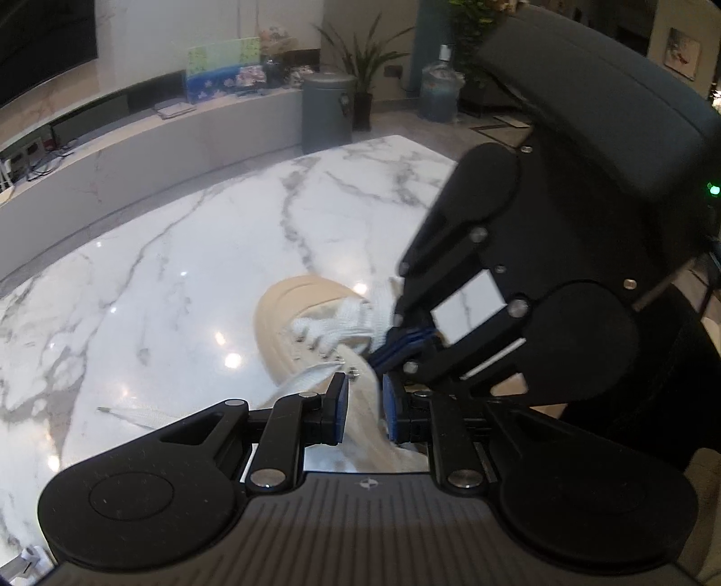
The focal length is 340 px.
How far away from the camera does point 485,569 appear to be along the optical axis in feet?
0.112

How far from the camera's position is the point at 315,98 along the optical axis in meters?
1.298

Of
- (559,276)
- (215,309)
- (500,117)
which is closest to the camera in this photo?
(559,276)

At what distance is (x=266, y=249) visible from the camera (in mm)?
403

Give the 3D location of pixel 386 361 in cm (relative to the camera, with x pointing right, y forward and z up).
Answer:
(1.0, 17.4, -3.2)

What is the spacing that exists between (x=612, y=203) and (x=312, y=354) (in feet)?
0.623

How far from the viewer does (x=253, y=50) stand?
4.100 feet

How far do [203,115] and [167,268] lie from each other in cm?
118.2

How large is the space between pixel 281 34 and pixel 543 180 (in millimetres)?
1788

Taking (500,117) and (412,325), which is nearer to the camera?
(412,325)

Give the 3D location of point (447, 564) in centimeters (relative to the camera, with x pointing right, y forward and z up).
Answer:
(1.2, 3.6, -3.8)

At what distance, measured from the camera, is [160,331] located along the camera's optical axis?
0.305 m

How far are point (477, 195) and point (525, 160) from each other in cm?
2.9

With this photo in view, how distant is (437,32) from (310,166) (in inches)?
82.73

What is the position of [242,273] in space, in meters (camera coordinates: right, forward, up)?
(-0.144, 0.370, 0.031)

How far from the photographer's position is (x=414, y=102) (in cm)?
215.6

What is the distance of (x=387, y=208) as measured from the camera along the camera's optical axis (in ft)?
1.599

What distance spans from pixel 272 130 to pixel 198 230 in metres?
1.253

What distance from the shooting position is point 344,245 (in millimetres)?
418

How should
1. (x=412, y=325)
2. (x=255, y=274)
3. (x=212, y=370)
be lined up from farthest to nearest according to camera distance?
(x=255, y=274) > (x=212, y=370) > (x=412, y=325)

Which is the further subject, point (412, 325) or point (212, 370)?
point (212, 370)

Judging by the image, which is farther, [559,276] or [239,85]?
[239,85]

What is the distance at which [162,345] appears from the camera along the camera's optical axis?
0.294 m
